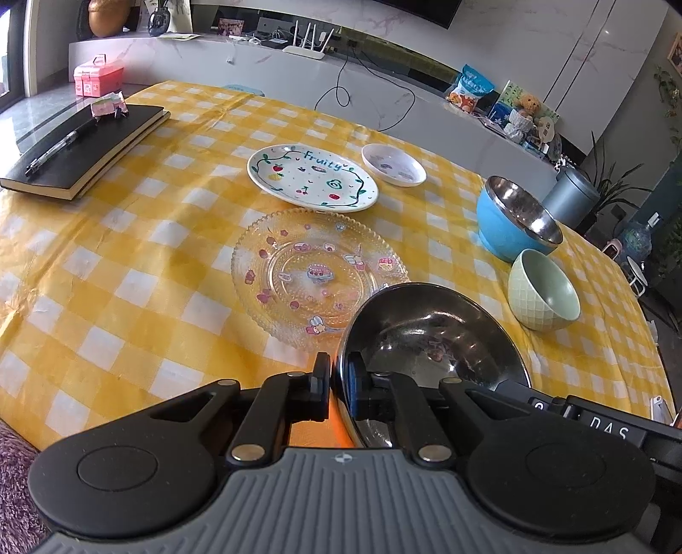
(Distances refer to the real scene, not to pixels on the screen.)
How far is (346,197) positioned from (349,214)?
0.060 feet

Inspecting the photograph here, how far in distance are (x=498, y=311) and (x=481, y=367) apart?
14.4cm

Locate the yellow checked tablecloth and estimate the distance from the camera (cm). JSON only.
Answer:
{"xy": [128, 264], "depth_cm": 20.6}

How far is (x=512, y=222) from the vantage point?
1.018ft

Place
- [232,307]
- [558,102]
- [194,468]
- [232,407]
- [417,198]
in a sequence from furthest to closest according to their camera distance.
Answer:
[558,102], [417,198], [232,307], [232,407], [194,468]

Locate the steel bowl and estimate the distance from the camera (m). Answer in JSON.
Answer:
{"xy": [430, 336], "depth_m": 0.193}

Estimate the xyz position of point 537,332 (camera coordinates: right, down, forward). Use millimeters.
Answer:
(221, 54, 308)

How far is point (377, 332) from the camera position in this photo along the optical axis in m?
0.179

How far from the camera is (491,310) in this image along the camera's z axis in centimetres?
30.3

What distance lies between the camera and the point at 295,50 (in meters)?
1.200

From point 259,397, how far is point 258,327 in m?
0.132

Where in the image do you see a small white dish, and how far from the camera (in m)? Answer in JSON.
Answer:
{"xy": [392, 164], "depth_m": 0.428}

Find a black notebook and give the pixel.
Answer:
(83, 149)

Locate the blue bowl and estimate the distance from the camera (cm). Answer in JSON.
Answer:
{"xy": [507, 226], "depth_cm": 31.7}

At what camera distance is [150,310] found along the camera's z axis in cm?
19.0

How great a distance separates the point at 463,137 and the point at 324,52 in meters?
0.821

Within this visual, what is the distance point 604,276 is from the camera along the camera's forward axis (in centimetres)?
49.9

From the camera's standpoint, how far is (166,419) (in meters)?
0.070

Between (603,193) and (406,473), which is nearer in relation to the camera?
(406,473)

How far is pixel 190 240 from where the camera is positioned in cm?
23.7

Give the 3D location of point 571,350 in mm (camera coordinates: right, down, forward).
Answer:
(284, 81, 312)

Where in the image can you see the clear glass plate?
(315, 272)

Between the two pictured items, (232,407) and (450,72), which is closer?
(232,407)
